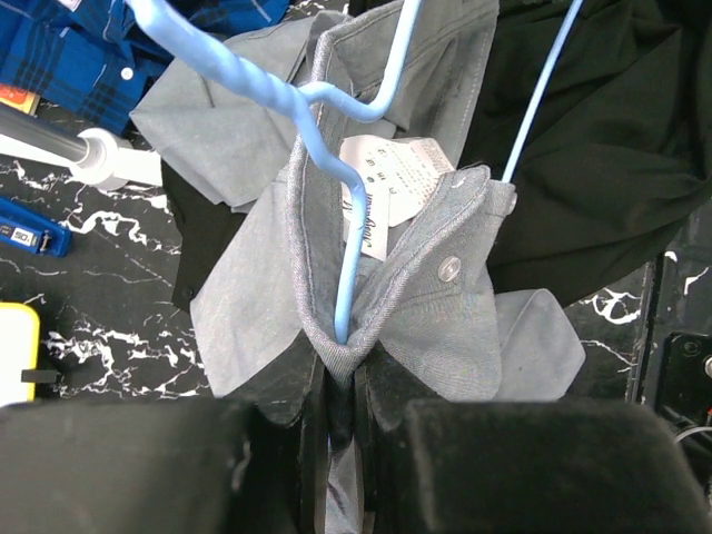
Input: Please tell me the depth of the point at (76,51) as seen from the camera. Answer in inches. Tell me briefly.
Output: 16.6 inches.
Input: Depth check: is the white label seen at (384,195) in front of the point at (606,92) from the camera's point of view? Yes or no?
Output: Yes.
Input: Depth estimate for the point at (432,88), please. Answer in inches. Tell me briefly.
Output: 10.6 inches, roughly.
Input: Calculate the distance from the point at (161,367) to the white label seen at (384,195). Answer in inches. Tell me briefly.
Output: Straight line: 13.5 inches.
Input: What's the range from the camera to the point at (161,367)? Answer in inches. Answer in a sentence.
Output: Its depth is about 17.4 inches.
